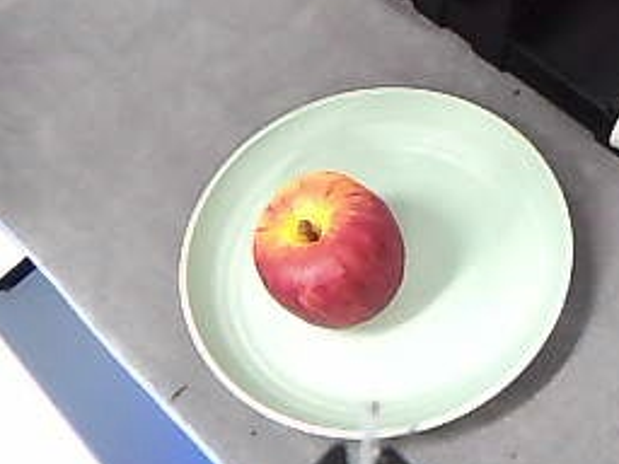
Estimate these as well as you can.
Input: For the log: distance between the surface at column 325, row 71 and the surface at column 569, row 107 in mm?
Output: 145 mm.
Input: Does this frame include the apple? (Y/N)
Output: Y.
